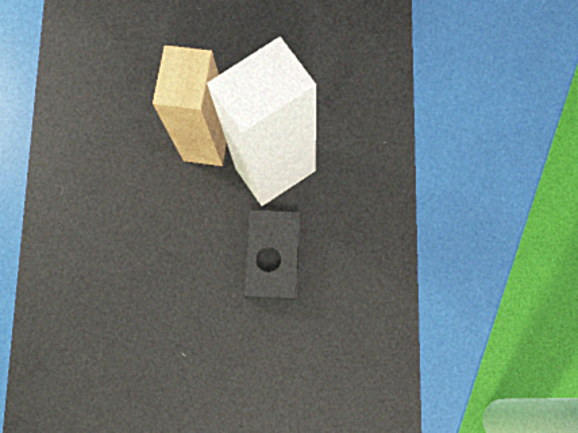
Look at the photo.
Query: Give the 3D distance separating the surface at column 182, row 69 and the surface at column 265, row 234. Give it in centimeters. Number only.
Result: 13
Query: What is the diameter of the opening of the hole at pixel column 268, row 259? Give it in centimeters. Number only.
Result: 2
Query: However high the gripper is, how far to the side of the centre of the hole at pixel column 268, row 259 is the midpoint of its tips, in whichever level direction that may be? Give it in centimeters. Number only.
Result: 12
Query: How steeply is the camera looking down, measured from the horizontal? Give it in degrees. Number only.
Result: 73
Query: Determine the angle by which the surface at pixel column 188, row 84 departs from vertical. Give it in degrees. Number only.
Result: 90
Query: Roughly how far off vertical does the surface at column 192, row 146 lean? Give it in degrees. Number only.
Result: 0
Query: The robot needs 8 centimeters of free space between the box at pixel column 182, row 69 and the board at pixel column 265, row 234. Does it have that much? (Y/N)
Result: N.
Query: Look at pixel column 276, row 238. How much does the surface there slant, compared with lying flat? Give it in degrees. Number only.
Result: 0
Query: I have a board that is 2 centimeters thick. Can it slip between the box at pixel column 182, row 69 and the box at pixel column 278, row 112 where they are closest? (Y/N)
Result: N.
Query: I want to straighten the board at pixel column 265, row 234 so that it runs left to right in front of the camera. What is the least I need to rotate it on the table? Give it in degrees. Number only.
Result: 87
